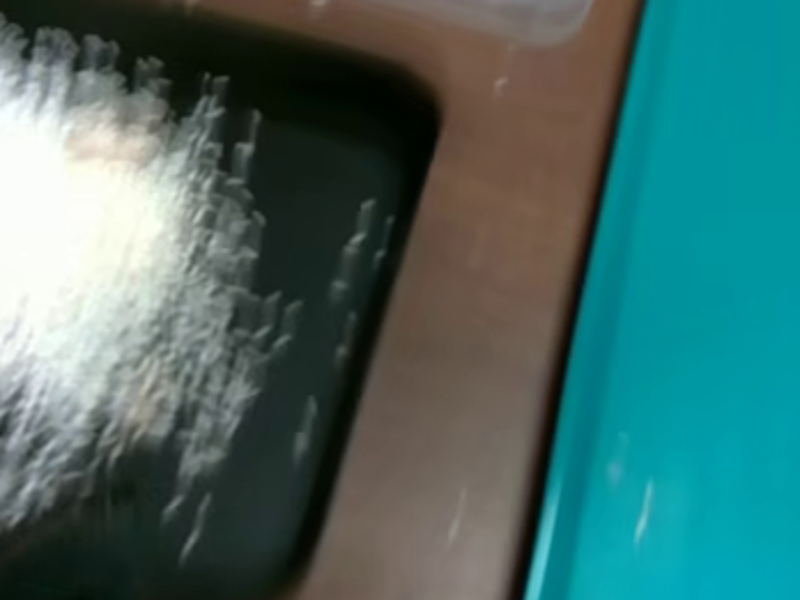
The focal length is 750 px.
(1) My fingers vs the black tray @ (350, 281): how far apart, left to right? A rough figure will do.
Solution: 56 millimetres left.
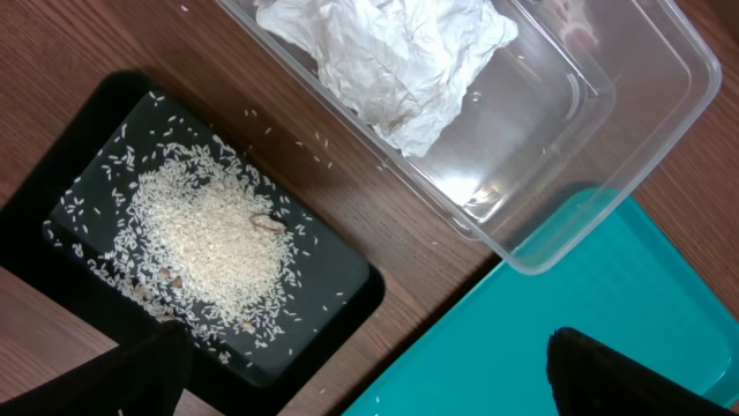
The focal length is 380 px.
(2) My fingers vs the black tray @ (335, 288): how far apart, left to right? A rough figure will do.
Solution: 33 millimetres left.
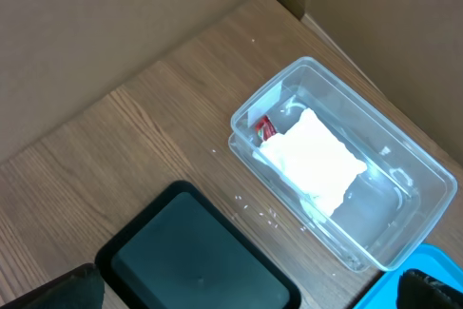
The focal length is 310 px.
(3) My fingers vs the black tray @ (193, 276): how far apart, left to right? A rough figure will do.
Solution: 92 millimetres left.
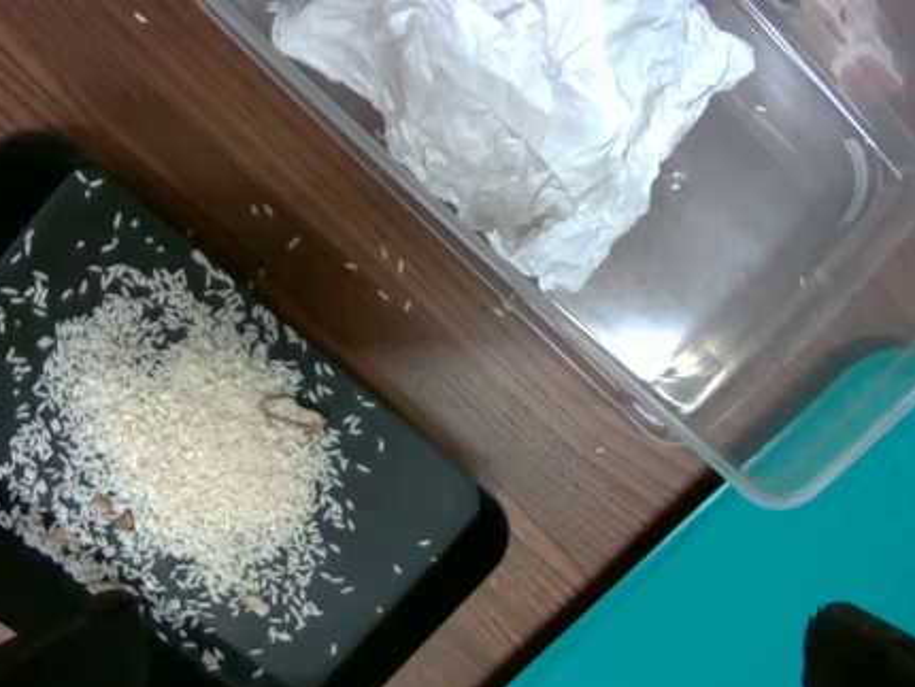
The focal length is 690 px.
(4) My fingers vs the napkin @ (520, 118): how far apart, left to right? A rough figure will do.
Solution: 17 millimetres right.
